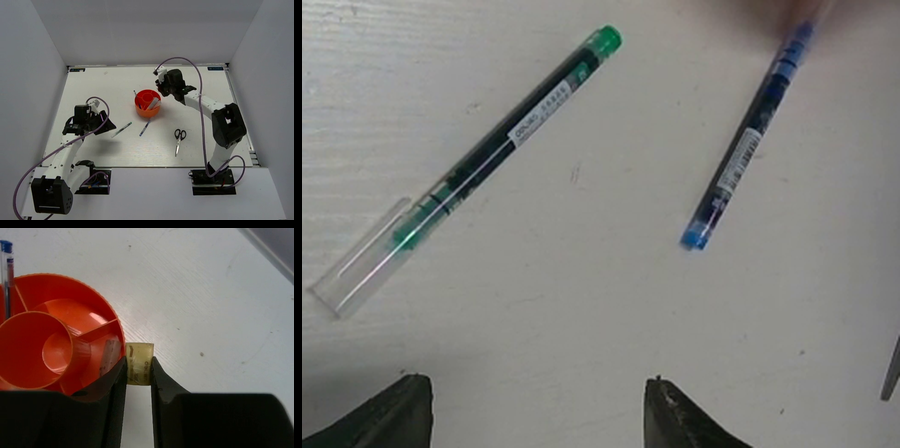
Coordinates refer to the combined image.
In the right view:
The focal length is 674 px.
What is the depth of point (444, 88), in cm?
22.1
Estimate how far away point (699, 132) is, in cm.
28.7
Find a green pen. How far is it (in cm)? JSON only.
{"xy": [473, 166], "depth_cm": 22.8}
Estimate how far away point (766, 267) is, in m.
0.335
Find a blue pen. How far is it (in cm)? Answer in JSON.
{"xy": [750, 149], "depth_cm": 29.5}
